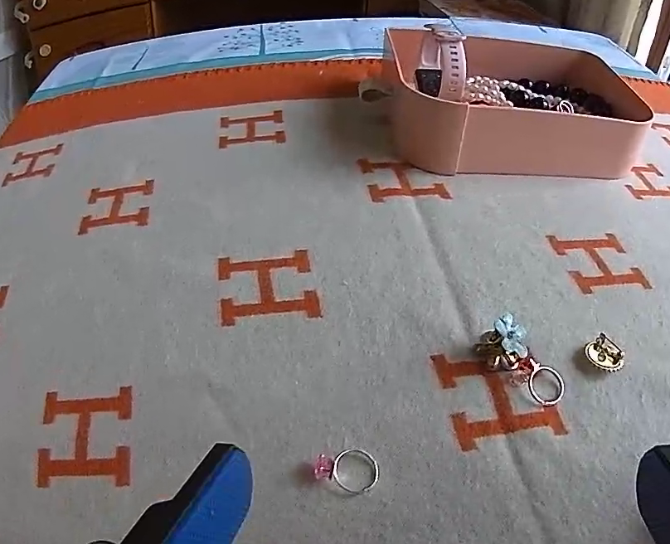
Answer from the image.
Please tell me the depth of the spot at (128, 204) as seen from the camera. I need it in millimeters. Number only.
290
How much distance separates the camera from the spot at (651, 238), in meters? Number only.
0.263
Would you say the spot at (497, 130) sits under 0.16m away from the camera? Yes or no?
no
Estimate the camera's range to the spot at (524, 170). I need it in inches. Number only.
11.9
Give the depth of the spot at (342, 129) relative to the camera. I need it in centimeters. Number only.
33.9
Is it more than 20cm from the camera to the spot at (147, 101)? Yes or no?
yes
